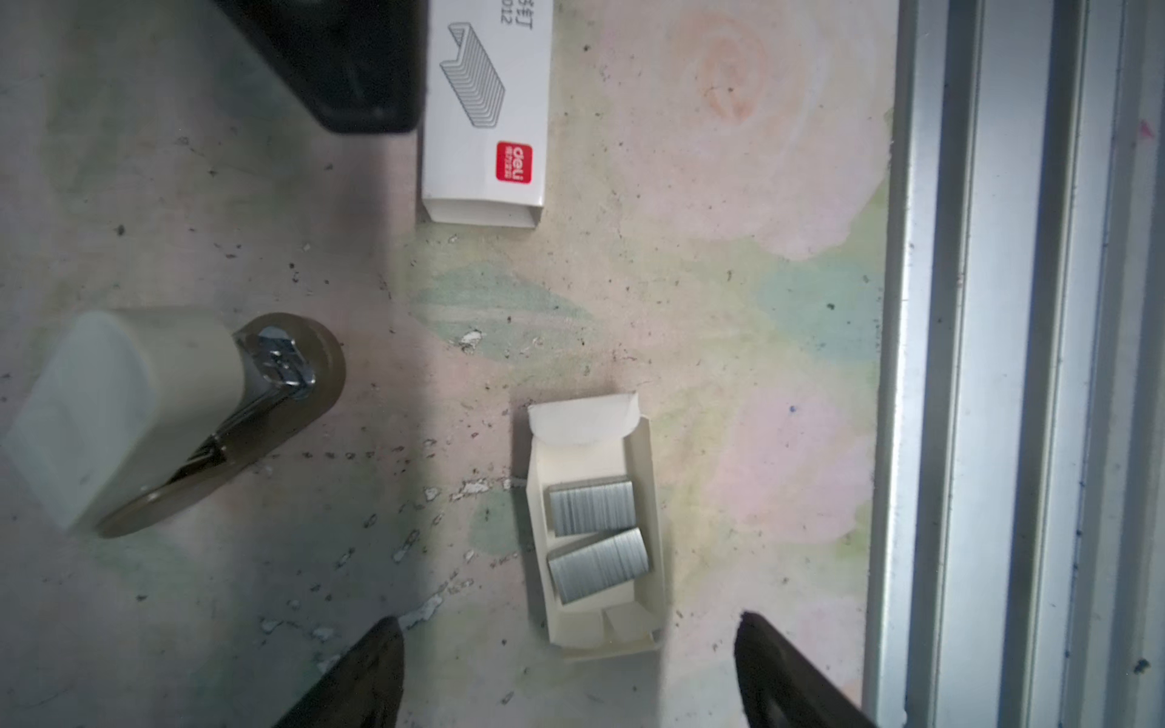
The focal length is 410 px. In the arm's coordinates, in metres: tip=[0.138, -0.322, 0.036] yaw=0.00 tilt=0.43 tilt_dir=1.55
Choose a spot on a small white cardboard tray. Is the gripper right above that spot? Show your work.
Small white cardboard tray: pixel (583, 460)
Spot straight below the gripper: (562, 591)
Gap right in the picture ≈ 0.006 m
Gap up in the picture ≈ 0.032 m
Picture right, in the arm's axes = (cos(yaw), sin(yaw)) = (cos(0.00), sin(0.00)) = (1.000, 0.000)
Picture up, in the arm's axes = (-sin(yaw), cos(yaw)) = (0.000, 1.000)
Move = gap right × picture right + gap up × picture up = 0.006 × (1.000, 0.000) + 0.032 × (0.000, 1.000) = (0.006, 0.032) m
New position = tip + move = (0.138, -0.322) + (0.006, 0.032) = (0.144, -0.290) m
Length of the move = √(0.006² + 0.032²) = 0.033 m
Lined up (within 0.02 m)? 0.033 ≥ 0.02, so no
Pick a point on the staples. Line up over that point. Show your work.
Staples: pixel (593, 508)
Spot straight below the gripper: (562, 591)
Gap right in the picture ≈ 0.009 m
Gap up in the picture ≈ 0.021 m
Picture right, in the arm's axes = (cos(yaw), sin(yaw)) = (cos(0.00), sin(0.00)) = (1.000, 0.000)
Picture up, in the arm's axes = (-sin(yaw), cos(yaw)) = (0.000, 1.000)
Move = gap right × picture right + gap up × picture up = 0.009 × (1.000, 0.000) + 0.021 × (0.000, 1.000) = (0.009, 0.021) m
New position = tip + move = (0.138, -0.322) + (0.009, 0.021) = (0.147, -0.301) m
Length of the move = √(0.009² + 0.021²) = 0.023 m
Lined up before moving (within 0.02 m)? 0.023 ≥ 0.02, so no
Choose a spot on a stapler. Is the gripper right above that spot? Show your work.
Stapler: pixel (125, 411)
Spot straight below the gripper: (562, 591)
Gap right in the picture ≈ -0.077 m
Gap up in the picture ≈ 0.050 m
Picture right, in the arm's axes = (cos(yaw), sin(yaw)) = (cos(0.00), sin(0.00)) = (1.000, 0.000)
Picture up, in the arm's axes = (-sin(yaw), cos(yaw)) = (0.000, 1.000)
Move = gap right × picture right + gap up × picture up = -0.077 × (1.000, 0.000) + 0.050 × (0.000, 1.000) = (-0.077, 0.050) m
New position = tip + move = (0.138, -0.322) + (-0.077, 0.050) = (0.061, -0.272) m
Length of the move = √((-0.077)² + 0.050²) = 0.092 m
Lined up (within 0.02 m)? 0.092 ≥ 0.02, so no
